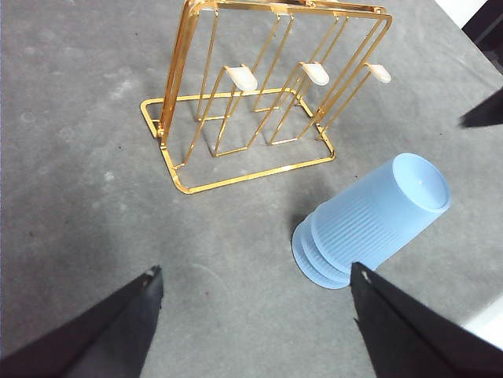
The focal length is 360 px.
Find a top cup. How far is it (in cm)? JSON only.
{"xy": [393, 209], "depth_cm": 28.5}
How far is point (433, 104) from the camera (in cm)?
66.7
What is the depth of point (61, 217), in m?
0.319
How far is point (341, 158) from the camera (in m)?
0.497
